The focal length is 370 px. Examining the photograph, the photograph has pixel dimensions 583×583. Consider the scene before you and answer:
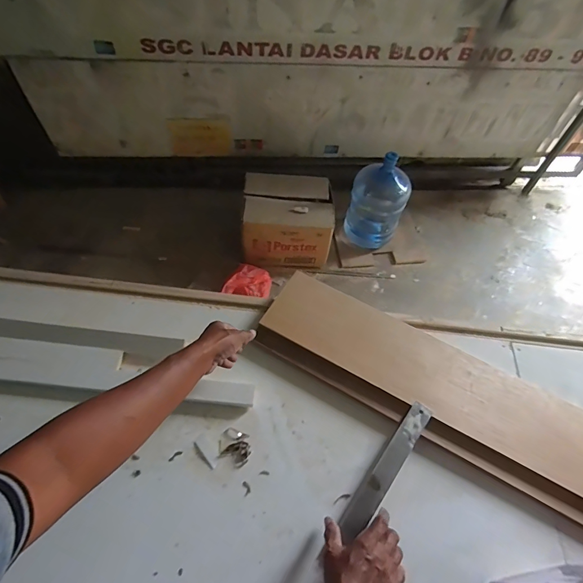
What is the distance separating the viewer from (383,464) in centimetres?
65.5

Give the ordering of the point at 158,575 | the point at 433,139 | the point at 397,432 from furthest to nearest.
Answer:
1. the point at 433,139
2. the point at 397,432
3. the point at 158,575

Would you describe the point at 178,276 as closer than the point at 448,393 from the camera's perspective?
No

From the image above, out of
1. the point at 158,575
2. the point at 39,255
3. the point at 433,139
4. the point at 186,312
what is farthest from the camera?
the point at 433,139

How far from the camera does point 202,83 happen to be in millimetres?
1779

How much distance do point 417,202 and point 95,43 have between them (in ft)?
6.038

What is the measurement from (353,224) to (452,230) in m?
0.636

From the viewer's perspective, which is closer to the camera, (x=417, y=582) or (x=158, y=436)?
(x=417, y=582)

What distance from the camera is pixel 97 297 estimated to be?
33.44 inches

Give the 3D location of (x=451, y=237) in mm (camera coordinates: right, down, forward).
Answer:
(929, -315, 2159)

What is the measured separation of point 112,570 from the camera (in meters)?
0.569

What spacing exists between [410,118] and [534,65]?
2.007ft

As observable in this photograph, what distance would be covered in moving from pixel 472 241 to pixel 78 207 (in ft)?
7.070

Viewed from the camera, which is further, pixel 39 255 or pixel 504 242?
pixel 504 242

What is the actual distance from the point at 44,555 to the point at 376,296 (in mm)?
1588

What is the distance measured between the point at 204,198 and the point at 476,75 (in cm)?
153.4

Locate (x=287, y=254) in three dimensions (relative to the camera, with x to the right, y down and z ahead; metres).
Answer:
(-0.021, -0.185, 1.844)

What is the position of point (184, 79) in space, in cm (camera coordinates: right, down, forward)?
(-50.9, -100.6, 176.7)

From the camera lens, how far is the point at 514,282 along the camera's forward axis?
199.5 cm

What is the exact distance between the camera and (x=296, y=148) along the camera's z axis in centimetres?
211.6

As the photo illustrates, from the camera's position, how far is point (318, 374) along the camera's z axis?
0.773 m

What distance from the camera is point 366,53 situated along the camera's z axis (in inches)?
68.02

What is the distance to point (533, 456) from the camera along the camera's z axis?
2.293ft
